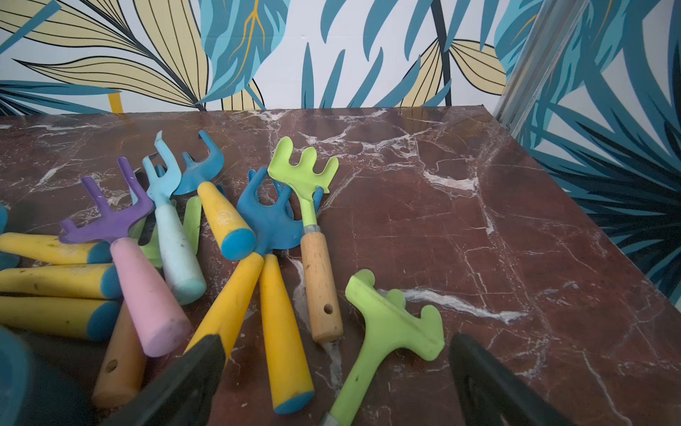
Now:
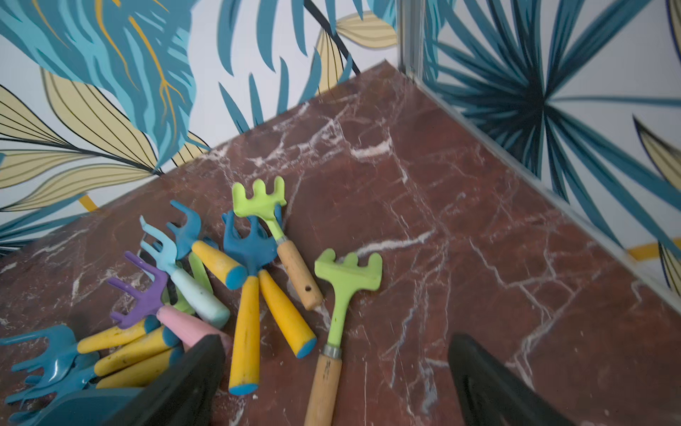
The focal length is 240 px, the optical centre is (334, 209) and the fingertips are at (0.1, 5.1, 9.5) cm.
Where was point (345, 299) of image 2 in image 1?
[380, 353]
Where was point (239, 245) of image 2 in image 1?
[256, 210]
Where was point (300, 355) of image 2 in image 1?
[281, 410]
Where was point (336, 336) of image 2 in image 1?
[349, 408]
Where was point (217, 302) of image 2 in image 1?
[196, 267]
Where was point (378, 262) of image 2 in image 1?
[437, 321]
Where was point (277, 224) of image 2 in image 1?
[313, 208]
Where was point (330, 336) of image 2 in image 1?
[338, 403]
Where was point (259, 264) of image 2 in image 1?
[272, 244]
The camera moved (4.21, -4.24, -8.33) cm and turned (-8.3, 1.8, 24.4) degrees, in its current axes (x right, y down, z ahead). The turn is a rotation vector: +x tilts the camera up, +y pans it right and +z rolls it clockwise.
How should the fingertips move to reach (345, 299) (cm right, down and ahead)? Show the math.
Same point in image 1: (380, 353)
Lens distortion: small
Corrected for the turn = (380, 353) rotated by (8.3, -1.8, -24.4) degrees = (414, 282)
Disparity in x = 414 - 345 = 69 px
Pixels from centre = 414 - 334 = 80 px
Depth = (focal length * move right - pixels from centre * move ahead) / disparity = (240 * 4.21 - 80 * (-8.33)) / 69 = (1010.4 - (-666.4)) / 69 = 1676.8 / 69 = 24.3 cm
Right of the camera ~ 1.2 cm
Down from the camera ~ 8.5 cm
Offset = (right, down, depth) - fingertips = (1.2, 8.5, 24.3) - (0.1, 5.1, 9.5) = (1.1, 3.4, 14.8) cm
Between the fingers? no
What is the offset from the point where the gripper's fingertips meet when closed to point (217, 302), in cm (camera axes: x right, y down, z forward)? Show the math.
Same point in image 1: (196, 267)
Lens distortion: small, but non-square pixels can throw off triangulation
Estimated depth ~ 28.4 cm
Right of the camera ~ -13.8 cm
Down from the camera ~ 10.3 cm
Offset = (right, down, depth) - fingertips = (-13.8, 10.3, 28.4) - (0.1, 5.1, 9.5) = (-13.9, 5.2, 18.9) cm
Between the fingers? no
